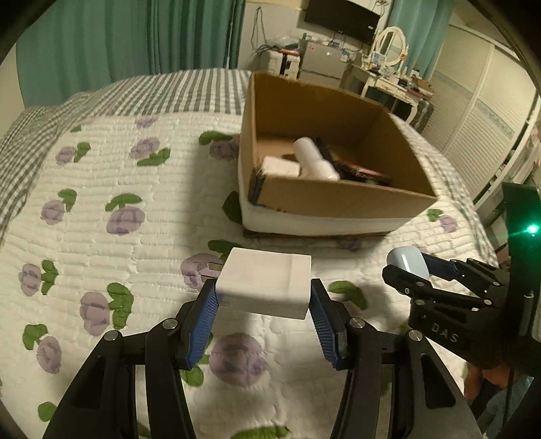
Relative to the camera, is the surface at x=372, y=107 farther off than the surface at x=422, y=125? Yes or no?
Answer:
no
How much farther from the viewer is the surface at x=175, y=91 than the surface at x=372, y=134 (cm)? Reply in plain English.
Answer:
Approximately 4.7 centimeters.
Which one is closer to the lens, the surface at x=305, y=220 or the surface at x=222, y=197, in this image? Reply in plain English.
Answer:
The surface at x=305, y=220, it seems.
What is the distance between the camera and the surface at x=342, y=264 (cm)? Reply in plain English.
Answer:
About 23.2 centimeters from the camera.
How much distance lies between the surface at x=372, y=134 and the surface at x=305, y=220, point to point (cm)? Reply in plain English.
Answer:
It's about 23.6 centimeters.
